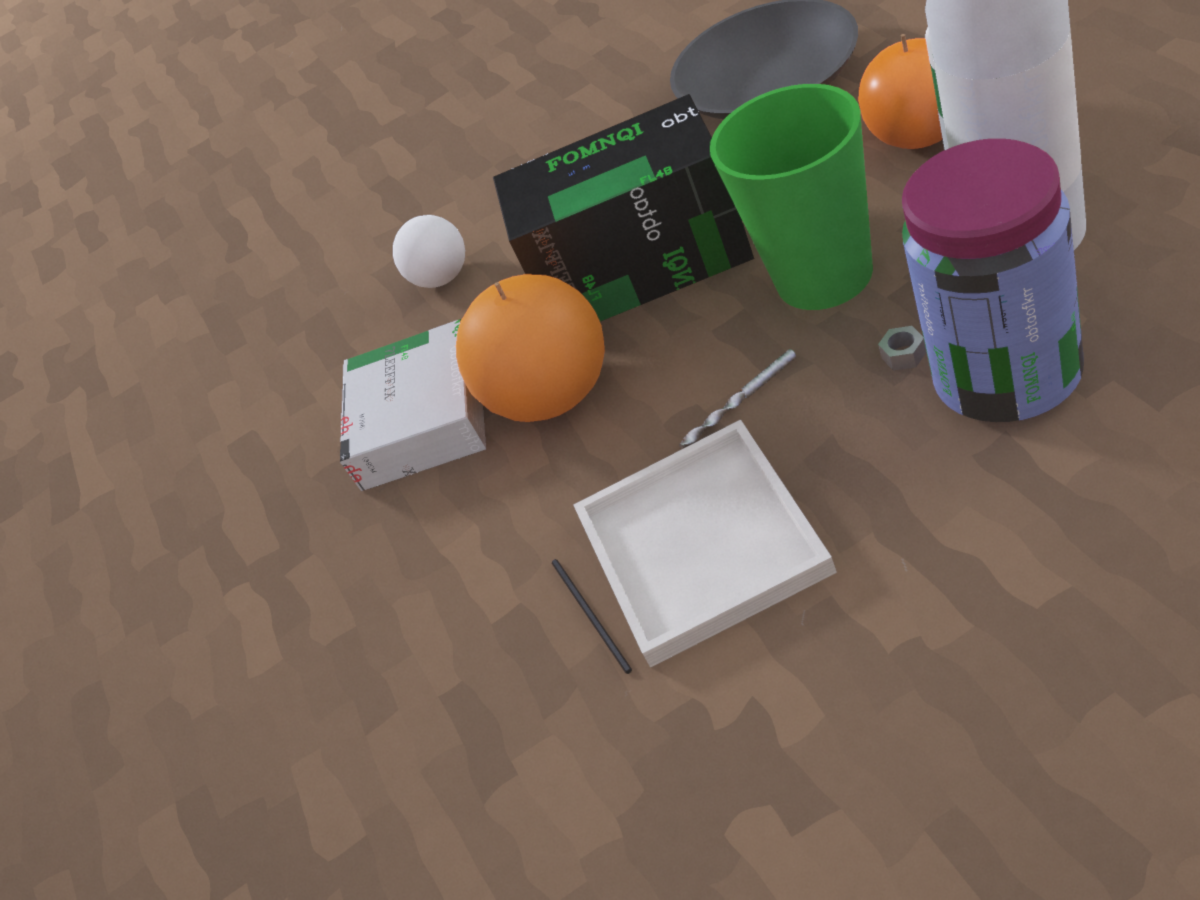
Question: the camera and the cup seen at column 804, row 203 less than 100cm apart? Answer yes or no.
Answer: Yes

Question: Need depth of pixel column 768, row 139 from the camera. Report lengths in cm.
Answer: About 66.0cm

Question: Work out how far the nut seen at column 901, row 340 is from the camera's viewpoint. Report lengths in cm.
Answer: About 63.1cm

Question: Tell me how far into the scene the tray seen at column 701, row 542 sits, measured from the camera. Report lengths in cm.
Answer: About 59.0cm

